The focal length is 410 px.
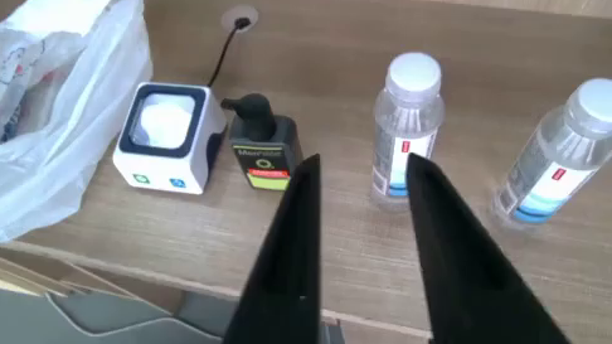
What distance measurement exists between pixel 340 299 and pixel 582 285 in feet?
0.81

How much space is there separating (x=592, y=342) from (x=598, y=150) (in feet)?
0.67

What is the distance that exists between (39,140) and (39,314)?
2.914 ft

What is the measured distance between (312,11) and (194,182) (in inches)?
12.00

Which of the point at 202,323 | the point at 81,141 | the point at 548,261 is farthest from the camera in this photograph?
the point at 202,323

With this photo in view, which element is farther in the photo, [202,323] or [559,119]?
[202,323]

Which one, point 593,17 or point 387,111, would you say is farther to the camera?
point 593,17

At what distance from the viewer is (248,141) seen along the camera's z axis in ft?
1.34

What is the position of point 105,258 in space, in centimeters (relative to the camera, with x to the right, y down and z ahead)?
(-22.0, 9.6, 45.8)

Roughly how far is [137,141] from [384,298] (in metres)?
0.31

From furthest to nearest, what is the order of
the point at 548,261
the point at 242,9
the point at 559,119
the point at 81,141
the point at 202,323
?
the point at 202,323
the point at 242,9
the point at 81,141
the point at 548,261
the point at 559,119

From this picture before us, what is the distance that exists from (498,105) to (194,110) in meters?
0.37

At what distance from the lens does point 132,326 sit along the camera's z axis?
1082 millimetres

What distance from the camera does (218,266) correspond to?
444 millimetres

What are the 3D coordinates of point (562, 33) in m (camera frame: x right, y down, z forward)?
(0.346, -0.187, 0.539)

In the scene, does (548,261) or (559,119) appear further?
(548,261)

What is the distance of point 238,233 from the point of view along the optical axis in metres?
0.46

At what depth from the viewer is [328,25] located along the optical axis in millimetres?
584

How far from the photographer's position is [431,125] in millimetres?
338

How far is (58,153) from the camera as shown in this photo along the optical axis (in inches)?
18.91

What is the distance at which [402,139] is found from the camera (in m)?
0.34

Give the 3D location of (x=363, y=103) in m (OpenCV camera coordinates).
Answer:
(0.073, -0.086, 0.522)

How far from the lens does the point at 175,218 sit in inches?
18.63
